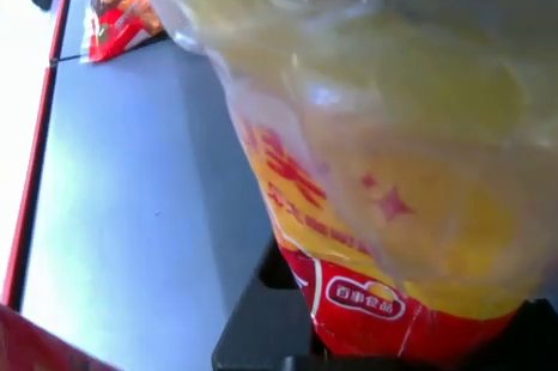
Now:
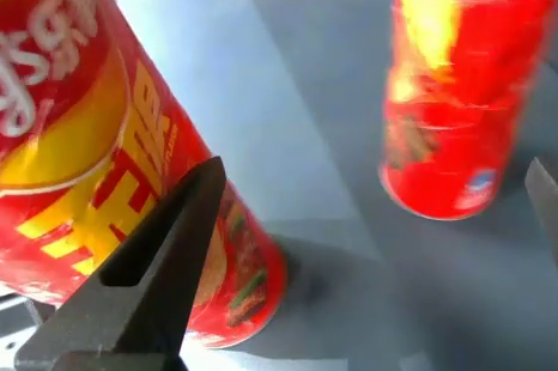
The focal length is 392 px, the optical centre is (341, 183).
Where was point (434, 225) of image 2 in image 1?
out of view
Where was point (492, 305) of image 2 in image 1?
out of view
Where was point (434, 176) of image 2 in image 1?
out of view
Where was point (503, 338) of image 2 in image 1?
out of view
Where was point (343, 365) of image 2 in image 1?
out of view
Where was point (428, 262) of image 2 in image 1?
out of view
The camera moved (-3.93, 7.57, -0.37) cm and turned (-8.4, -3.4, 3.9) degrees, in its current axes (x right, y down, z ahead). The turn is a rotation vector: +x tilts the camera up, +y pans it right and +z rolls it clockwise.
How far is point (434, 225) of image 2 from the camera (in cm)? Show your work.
In image 1: out of view, so can't triangulate
Depth ≈ 22.0 cm
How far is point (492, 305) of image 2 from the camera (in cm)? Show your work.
In image 1: out of view, so can't triangulate
Depth ≈ 19.6 cm
